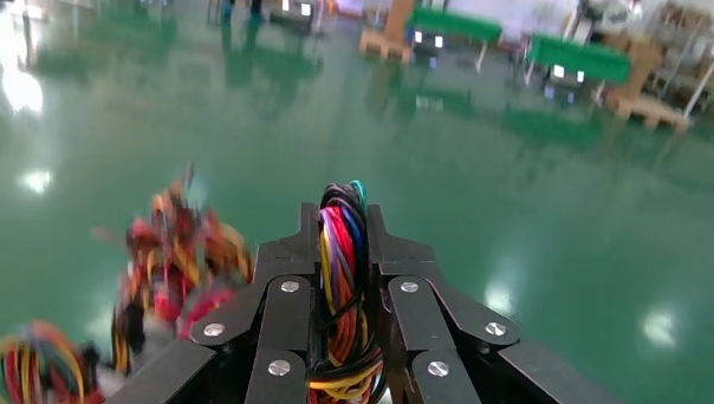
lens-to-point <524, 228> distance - 3.24 m
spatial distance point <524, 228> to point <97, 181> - 2.44 m
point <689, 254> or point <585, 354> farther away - point <689, 254>
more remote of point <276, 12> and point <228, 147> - point <276, 12>
